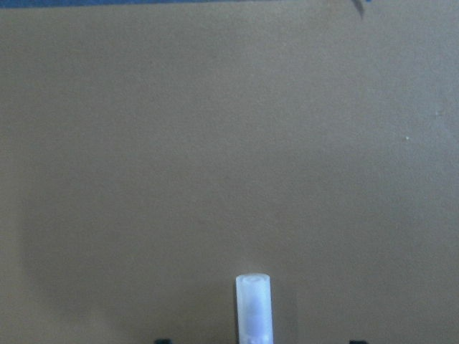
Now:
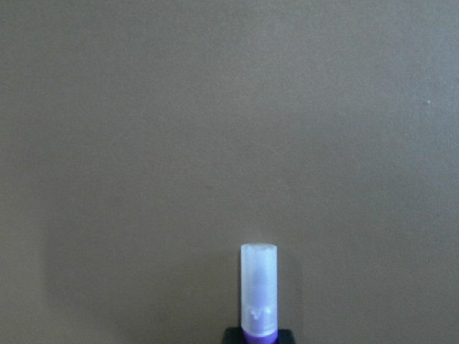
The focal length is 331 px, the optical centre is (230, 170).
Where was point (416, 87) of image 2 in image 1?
[395, 124]
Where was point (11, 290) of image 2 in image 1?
[15, 323]
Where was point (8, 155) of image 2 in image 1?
[12, 195]
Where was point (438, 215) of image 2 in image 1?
[419, 244]
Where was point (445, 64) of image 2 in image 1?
[422, 102]
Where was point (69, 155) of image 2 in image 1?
[70, 194]
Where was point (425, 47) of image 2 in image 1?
[402, 87]
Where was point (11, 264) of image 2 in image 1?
[15, 299]
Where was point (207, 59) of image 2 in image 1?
[198, 101]
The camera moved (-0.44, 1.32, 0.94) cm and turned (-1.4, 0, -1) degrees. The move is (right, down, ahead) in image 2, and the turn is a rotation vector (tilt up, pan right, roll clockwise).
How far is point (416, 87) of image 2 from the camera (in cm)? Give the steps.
Match in image 1: (395, 124)
Lens distortion: small
Without the rotation = (395, 124) rotated by (1.4, 0, 1) degrees = (396, 119)
Parallax in y = 119 - 87 = 32 px
Pixels from centre = 119 - 170 = -51 px
Depth = (focal length × move down - pixels from centre × move ahead) / parallax = (331 × 1.32 - (-51) × 0.94) / 32 = (436.92 - (-47.94)) / 32 = 484.86 / 32 = 15.2 cm
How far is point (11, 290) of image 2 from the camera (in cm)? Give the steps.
Match in image 1: (15, 323)
Lens distortion: small
Without the rotation = (15, 323) rotated by (1.4, 0, 1) degrees = (15, 310)
Parallax in y = 310 - 290 = 20 px
Pixels from centre = 310 - 170 = 140 px
Depth = (focal length × move down - pixels from centre × move ahead) / parallax = (331 × 1.32 - 140 × 0.94) / 20 = (436.92 - 131.6) / 20 = 305.32 / 20 = 15.3 cm
